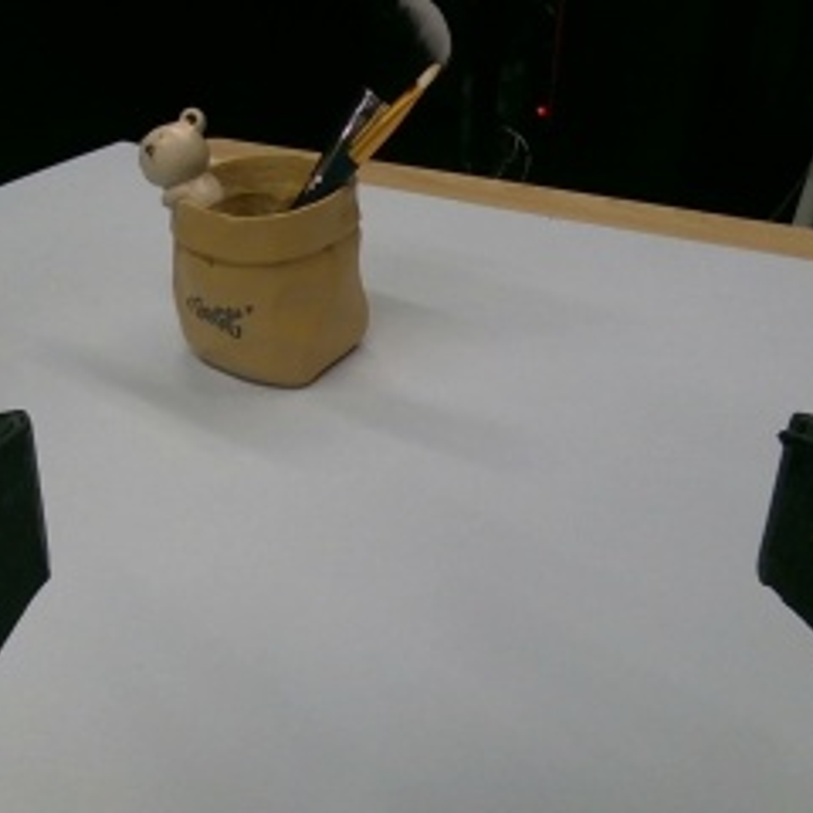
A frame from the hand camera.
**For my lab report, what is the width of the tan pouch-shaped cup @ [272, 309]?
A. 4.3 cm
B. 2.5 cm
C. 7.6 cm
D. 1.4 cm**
C.

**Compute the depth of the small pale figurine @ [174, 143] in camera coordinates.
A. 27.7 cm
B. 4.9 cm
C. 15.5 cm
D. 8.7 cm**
A.

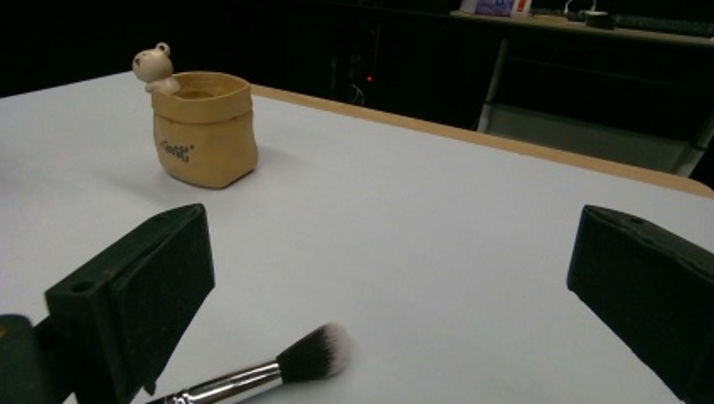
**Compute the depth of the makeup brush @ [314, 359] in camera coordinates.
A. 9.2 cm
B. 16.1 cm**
B.

